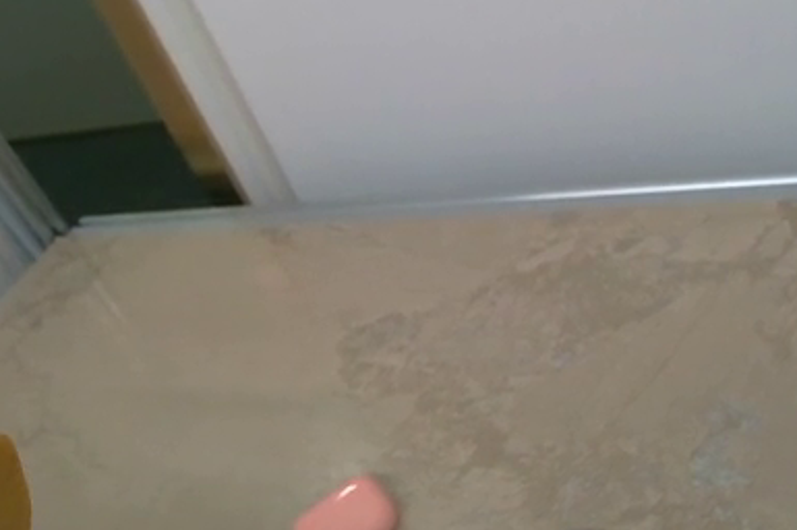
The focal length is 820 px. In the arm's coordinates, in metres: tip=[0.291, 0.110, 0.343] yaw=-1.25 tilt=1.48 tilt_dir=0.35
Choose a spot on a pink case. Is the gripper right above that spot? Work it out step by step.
Pink case: pixel (344, 528)
Spot straight below the gripper: below the image
Offset right in the image ≈ -0.157 m
Offset up in the image ≈ 0.225 m
Image right, in the arm's axes = (cos(yaw), sin(yaw)) = (cos(-1.25), sin(-1.25)) = (0.315, -0.949)
Image up, in the arm's axes = (-sin(yaw), cos(yaw)) = (0.949, 0.315)
Move = offset right · image right + offset up · image up = -0.157 · (0.315, -0.949) + 0.225 · (0.949, 0.315) = (0.164, 0.220) m
Goal = tip + move = (0.291, 0.110) + (0.164, 0.220) = (0.455, 0.330) m
Distance to move = √(0.164² + 0.220²) = 0.274 m
Lined up (within 0.02 m)? 0.274 ≥ 0.02, so no
